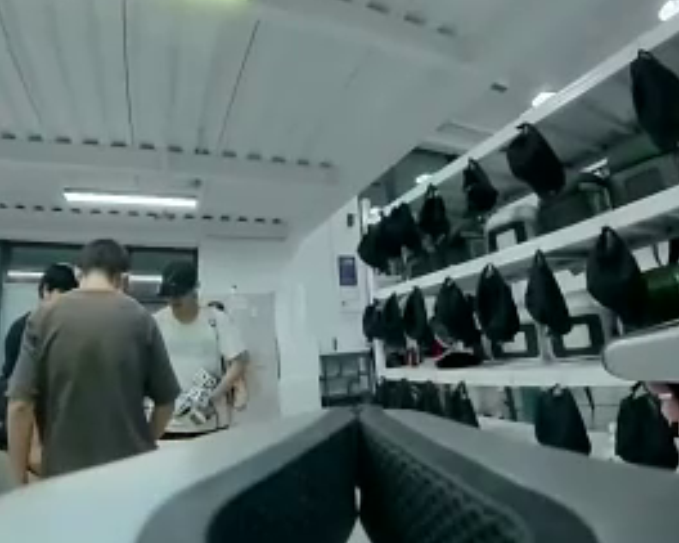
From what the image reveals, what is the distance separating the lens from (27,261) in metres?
4.160

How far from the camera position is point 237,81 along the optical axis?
2349mm

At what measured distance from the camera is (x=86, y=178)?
3453 mm

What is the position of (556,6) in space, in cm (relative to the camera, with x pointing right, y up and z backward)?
(111.8, 133.0, -154.5)

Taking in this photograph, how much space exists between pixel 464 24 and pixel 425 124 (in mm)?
778

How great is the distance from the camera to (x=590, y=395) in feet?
10.174

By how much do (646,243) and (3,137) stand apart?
4.279 m

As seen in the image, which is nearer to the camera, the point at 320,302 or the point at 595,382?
the point at 595,382

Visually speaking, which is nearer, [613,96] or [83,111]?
[613,96]

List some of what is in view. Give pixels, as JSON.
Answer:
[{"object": "standing person", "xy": [93, 382]}]

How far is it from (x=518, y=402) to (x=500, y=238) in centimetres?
205.3

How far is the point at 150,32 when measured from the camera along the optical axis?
5.929ft

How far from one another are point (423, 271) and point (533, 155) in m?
1.031

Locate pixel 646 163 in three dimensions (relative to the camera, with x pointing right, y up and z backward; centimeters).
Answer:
(95.6, 31.2, -98.3)

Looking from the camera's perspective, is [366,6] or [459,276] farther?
[366,6]

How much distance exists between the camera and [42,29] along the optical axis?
161.2cm

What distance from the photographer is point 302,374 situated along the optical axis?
15.870 ft

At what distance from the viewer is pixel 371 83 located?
250.3cm
